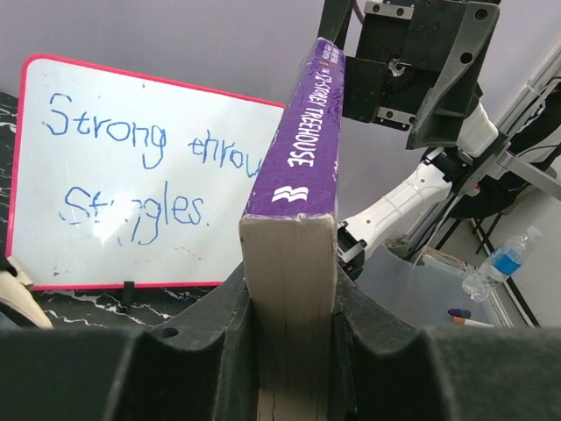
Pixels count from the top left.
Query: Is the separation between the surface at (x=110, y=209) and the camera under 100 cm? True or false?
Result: True
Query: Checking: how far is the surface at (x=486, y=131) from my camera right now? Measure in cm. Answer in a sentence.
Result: The depth of the surface at (x=486, y=131) is 57 cm.
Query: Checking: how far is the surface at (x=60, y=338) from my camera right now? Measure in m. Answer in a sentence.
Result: The z-distance from the camera to the surface at (x=60, y=338) is 0.03 m.
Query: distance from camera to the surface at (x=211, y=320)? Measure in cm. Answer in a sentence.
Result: The camera sees the surface at (x=211, y=320) at a depth of 8 cm.
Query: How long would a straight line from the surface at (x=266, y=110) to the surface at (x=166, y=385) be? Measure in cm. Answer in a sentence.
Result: The direct distance between the surface at (x=266, y=110) and the surface at (x=166, y=385) works out to 61 cm.
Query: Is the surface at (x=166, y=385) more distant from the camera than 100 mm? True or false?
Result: False
